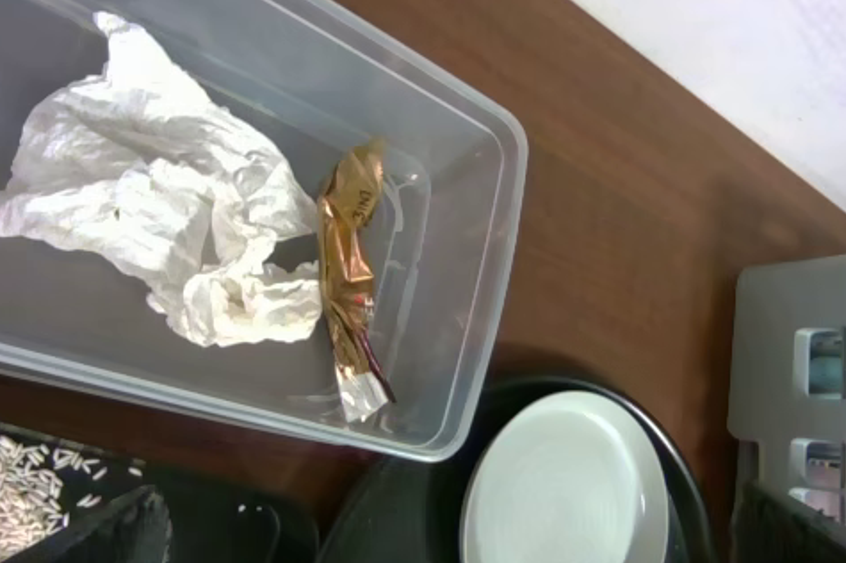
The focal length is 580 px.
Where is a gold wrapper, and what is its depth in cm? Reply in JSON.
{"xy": [353, 191], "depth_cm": 32.9}
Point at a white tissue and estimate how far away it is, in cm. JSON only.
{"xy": [143, 170], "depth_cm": 26.2}
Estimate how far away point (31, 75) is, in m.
0.283
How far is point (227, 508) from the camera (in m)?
0.308
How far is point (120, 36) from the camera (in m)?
0.286
